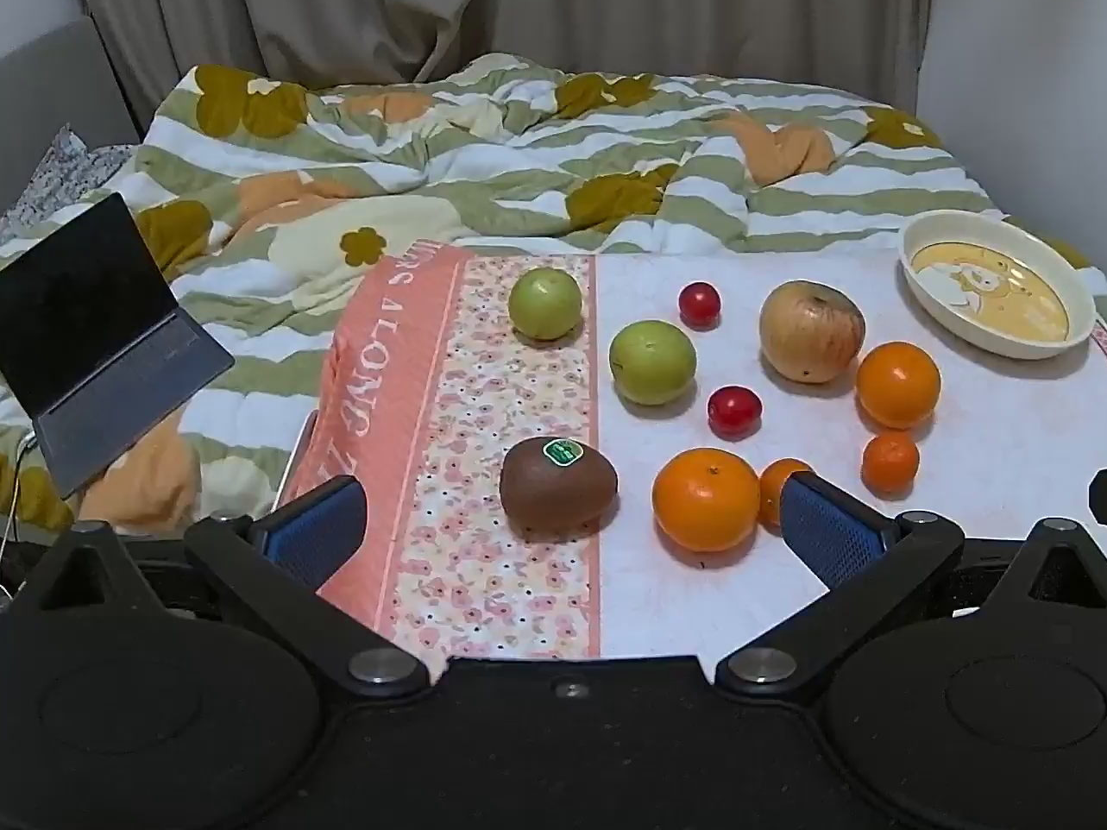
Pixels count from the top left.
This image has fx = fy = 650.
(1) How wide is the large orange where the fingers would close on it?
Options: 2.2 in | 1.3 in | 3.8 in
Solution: 2.2 in
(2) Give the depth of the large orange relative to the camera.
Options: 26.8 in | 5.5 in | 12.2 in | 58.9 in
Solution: 12.2 in
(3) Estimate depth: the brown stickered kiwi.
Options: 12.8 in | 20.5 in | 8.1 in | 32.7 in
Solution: 12.8 in
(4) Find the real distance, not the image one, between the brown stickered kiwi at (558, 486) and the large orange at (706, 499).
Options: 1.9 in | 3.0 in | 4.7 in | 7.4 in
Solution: 3.0 in
